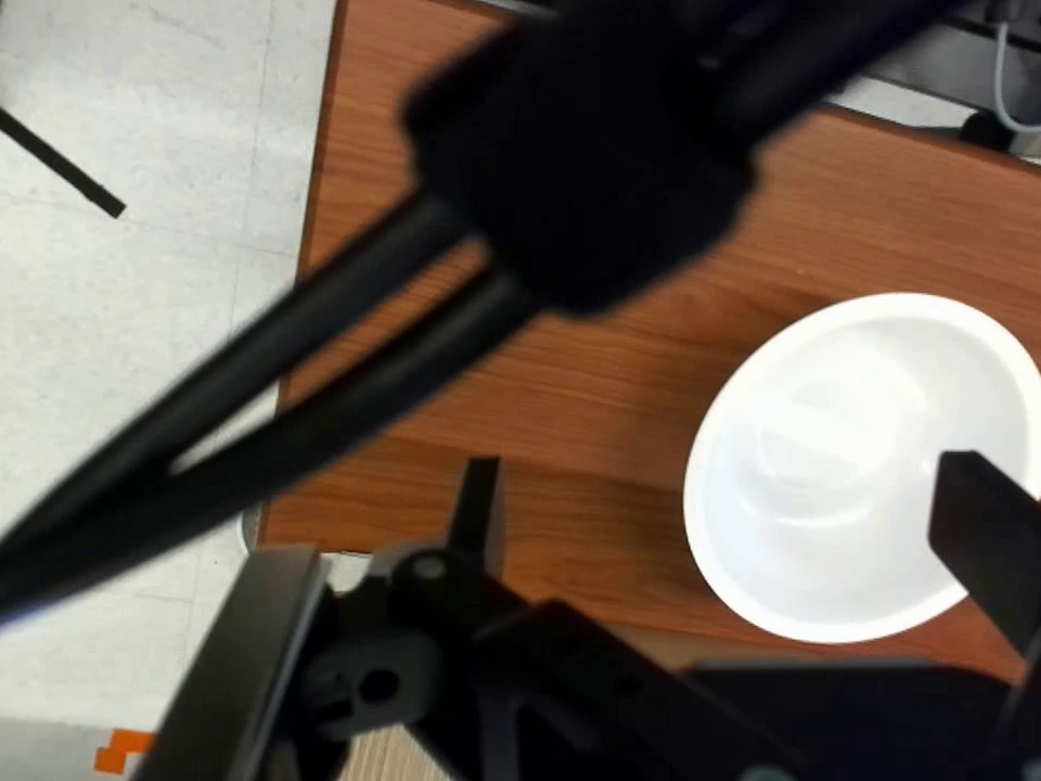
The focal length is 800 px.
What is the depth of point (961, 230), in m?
0.475
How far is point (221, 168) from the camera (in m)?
1.173
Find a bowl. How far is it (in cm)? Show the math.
Pixel: (894, 381)
Opposite edges: (746, 619), (980, 311)
Size in the image = sqrt((980 - 746)^2 + (619 - 311)^2) = 387 px
True size ≈ 21.0 cm
Distance = focal length * true size / size in the image = 800 * 21.0 / 387 = 43.4 cm
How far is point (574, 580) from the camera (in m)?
0.521
